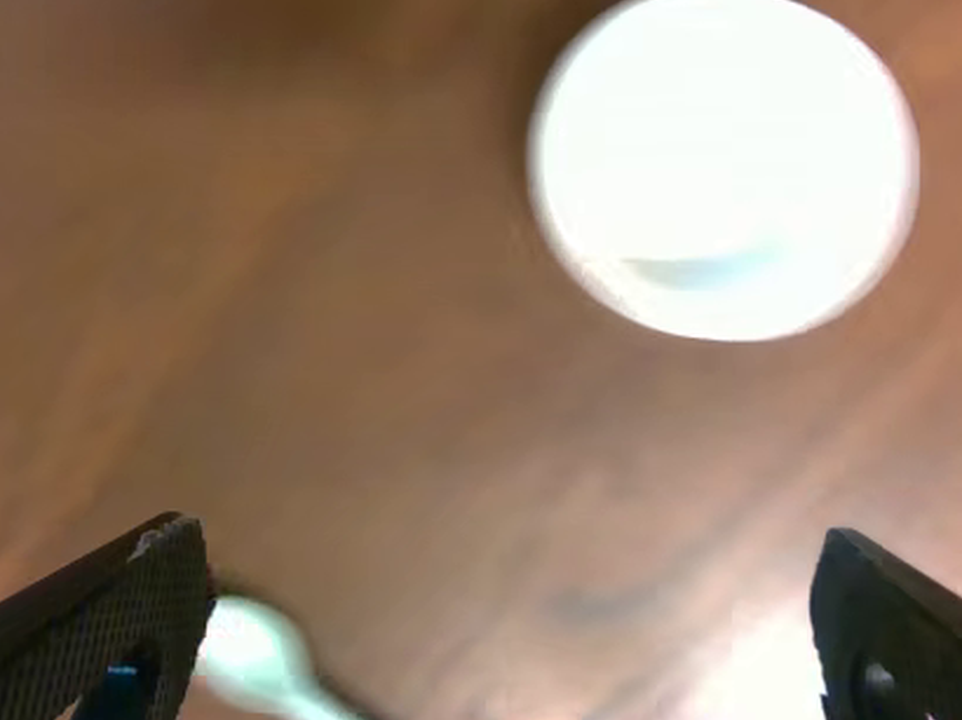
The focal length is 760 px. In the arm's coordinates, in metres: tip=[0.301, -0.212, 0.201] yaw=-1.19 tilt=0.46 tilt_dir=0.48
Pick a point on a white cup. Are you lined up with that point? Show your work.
White cup: at (723, 158)
Spot straight below the gripper: (526, 408)
Error right in the image ≈ 0.077 m
Error up in the image ≈ 0.100 m
Image right, in the arm's axes = (cos(yaw), sin(yaw)) = (cos(-1.19), sin(-1.19)) = (0.372, -0.928)
Image up, in the arm's axes = (-sin(yaw), cos(yaw)) = (0.928, 0.372)
Move = error right × image right + error up × image up = 0.077 × (0.372, -0.928) + 0.100 × (0.928, 0.372) = (0.121, -0.034) m
New position = tip + move = (0.301, -0.212) + (0.121, -0.034) = (0.422, -0.246) m
Distance to move = √(0.121² + (-0.034)²) = 0.126 m
Lined up (within 0.02 m)? 0.126 ≥ 0.02, so no
